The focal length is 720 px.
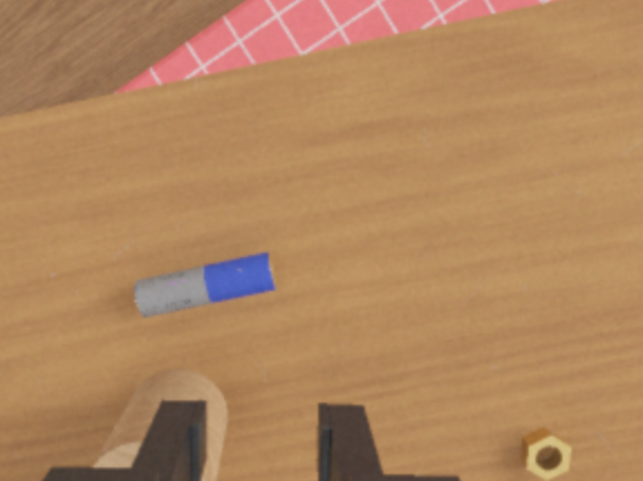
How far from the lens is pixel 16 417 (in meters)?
0.274

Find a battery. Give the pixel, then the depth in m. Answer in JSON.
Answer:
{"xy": [204, 285], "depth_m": 0.254}

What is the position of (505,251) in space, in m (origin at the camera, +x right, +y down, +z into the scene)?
(0.068, 0.004, 0.272)

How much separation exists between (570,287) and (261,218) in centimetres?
11.9

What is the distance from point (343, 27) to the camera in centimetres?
25.6

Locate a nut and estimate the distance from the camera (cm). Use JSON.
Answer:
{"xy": [550, 464], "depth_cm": 28.3}

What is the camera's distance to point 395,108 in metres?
0.261

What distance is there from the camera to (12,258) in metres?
0.263

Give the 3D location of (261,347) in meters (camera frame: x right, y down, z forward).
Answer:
(-0.023, 0.041, 0.274)

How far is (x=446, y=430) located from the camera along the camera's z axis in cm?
28.3

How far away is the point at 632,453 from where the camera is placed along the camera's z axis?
288 millimetres

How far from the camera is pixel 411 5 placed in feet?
0.839

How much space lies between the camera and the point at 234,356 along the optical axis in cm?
27.4
